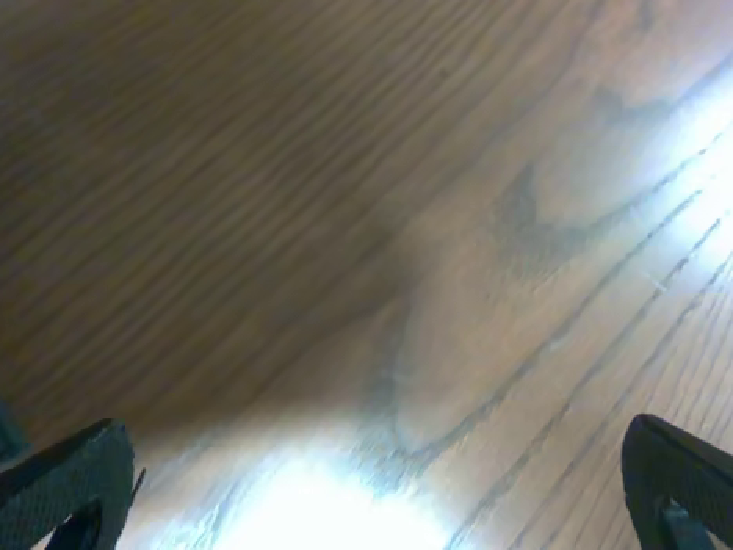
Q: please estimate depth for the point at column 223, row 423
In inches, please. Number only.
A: 6.1
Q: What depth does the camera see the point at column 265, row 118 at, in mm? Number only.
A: 173
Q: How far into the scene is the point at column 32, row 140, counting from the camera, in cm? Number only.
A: 15.2
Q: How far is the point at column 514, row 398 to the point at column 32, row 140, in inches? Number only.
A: 7.0
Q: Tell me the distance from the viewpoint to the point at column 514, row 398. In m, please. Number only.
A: 0.182
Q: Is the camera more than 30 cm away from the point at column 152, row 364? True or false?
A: False.
